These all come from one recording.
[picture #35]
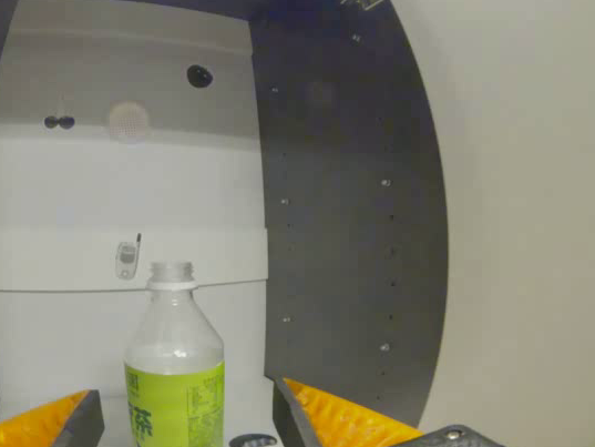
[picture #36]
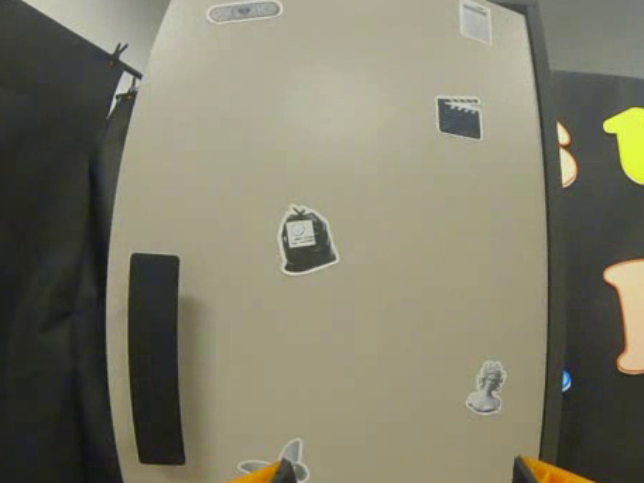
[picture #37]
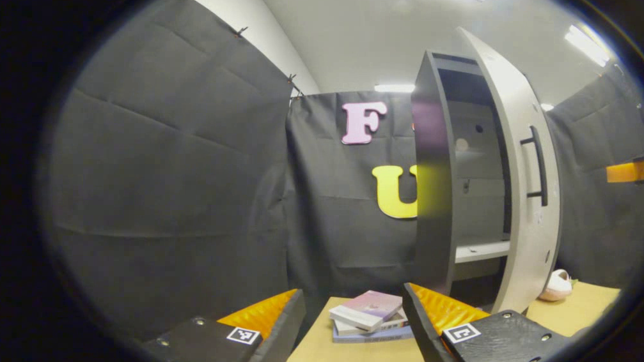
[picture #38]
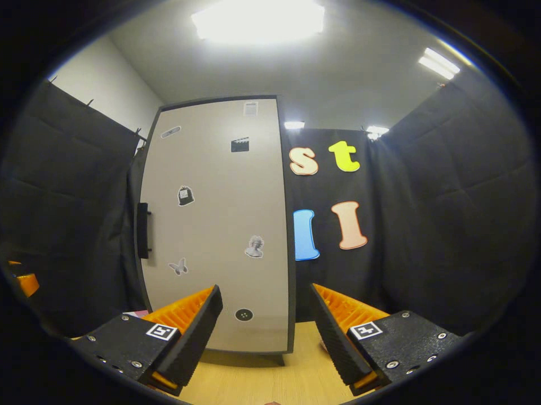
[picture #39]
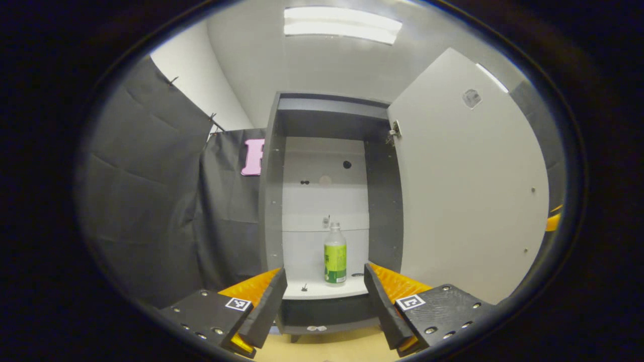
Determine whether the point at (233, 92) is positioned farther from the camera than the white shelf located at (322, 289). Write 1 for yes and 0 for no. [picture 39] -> 1
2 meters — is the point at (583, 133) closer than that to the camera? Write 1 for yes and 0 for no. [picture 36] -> 1
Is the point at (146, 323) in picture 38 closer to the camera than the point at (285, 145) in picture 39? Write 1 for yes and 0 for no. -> 1
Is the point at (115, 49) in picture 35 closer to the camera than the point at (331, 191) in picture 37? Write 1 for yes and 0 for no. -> 1
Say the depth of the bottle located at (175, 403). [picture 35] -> about 0.175 meters
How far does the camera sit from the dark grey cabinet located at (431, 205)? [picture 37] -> about 0.509 meters
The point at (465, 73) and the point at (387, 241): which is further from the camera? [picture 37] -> the point at (387, 241)
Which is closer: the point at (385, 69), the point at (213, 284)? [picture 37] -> the point at (213, 284)
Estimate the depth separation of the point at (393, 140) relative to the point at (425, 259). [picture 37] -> about 0.592 meters
